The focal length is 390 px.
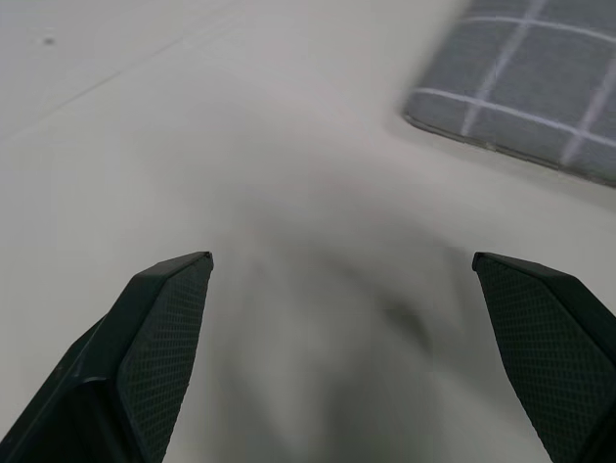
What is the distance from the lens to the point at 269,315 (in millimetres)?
125

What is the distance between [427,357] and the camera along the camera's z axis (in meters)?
0.108

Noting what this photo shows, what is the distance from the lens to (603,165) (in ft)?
0.401

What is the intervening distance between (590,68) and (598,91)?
0.011m

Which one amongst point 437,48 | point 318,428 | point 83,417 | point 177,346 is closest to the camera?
point 83,417

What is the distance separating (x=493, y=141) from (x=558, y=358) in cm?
9.2

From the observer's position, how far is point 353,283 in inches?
4.93

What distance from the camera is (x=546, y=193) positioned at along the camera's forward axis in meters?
0.133

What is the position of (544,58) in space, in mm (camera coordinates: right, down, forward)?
(86, -63, 139)

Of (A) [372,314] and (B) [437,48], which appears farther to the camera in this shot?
(B) [437,48]

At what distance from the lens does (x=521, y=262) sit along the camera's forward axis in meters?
0.087

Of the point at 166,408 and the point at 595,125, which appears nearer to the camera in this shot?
the point at 166,408

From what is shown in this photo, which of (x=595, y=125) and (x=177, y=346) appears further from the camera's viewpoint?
(x=595, y=125)

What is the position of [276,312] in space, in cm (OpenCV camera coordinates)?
(-1.0, 2.7, 12.5)

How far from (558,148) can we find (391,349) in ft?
0.290

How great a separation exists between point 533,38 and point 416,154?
6.2 centimetres

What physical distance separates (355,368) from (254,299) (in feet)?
0.130

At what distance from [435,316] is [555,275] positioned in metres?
0.044

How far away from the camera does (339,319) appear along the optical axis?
0.121m

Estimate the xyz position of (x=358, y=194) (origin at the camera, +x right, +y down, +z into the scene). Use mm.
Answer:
(19, -14, 143)

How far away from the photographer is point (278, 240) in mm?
138

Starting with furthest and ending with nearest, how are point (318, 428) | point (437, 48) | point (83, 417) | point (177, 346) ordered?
1. point (437, 48)
2. point (318, 428)
3. point (177, 346)
4. point (83, 417)

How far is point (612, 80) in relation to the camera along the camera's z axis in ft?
0.414
